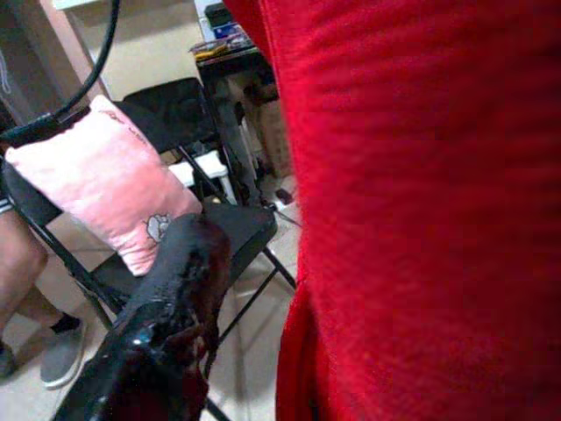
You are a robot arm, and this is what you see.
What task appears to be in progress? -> The gripper appears to be reaching towards an item on a chair, although the exact task is unclear.
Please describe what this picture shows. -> The picture shows a pink cushion on a black folding chair, with a dark gripper-like object in front of it, a large expanse of red fabric on the right, and part of a person's legs on the left.
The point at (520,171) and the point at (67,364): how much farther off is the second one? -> Looks like 1.089m.
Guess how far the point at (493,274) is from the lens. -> Around 0.063m.
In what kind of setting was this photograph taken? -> An indoor room with a pale tiled floor.
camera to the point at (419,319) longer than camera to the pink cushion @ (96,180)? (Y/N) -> N
